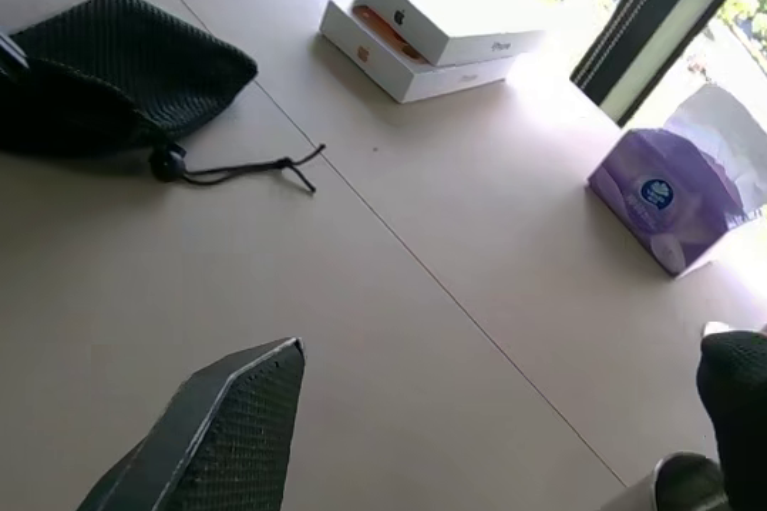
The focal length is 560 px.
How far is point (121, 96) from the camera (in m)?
0.25
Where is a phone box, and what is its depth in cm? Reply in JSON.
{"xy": [356, 29], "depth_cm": 40.7}
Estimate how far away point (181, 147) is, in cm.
28.0
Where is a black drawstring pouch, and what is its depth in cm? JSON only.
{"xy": [74, 94], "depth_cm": 24.3}
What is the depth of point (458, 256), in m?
0.34
